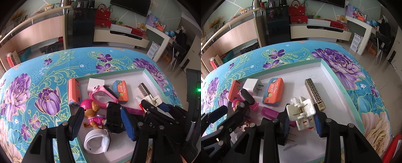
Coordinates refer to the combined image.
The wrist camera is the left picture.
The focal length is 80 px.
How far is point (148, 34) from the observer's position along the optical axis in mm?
1408

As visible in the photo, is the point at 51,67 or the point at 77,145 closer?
the point at 77,145

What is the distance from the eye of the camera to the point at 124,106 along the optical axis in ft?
0.660

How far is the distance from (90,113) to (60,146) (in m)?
0.110

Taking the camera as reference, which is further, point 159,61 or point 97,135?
point 159,61

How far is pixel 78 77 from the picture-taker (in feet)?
0.670

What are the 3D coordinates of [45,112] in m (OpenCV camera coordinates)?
(-0.151, 0.065, 0.158)

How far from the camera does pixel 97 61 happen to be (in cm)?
29.6

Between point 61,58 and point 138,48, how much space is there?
1931 millimetres

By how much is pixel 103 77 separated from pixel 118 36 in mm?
1307

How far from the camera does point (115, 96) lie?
0.579 ft

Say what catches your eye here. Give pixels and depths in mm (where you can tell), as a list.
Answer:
- flowered cloth (37, 77): 210 mm
- pink watch (104, 95)
- black watch (113, 117): 148 mm
- white wristband (96, 141): 142 mm
- salmon block (74, 91): 166 mm

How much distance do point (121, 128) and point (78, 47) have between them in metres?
1.307

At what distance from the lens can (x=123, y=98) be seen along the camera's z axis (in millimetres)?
193

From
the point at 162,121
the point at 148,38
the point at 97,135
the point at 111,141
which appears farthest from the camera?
the point at 148,38

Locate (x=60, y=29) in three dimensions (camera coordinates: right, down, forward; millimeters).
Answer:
(-674, -968, 841)

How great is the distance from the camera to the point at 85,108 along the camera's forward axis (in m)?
0.150

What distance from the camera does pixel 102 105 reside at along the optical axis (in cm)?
18.6
